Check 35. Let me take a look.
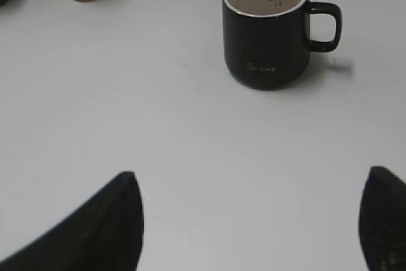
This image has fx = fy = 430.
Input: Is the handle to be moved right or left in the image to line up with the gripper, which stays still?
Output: left
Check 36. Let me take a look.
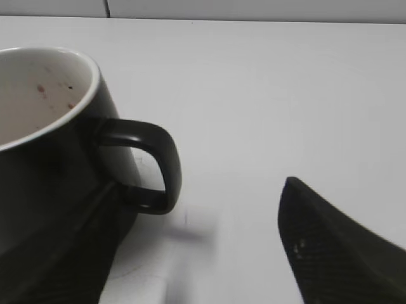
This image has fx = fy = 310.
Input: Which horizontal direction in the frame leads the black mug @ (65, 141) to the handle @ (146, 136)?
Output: right
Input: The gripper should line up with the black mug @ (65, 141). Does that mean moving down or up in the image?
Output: up
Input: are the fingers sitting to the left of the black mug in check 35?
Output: yes
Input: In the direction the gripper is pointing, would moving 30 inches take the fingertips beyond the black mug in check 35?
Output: yes
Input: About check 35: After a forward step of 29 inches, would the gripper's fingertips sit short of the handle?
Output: no
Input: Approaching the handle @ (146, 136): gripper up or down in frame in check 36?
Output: up
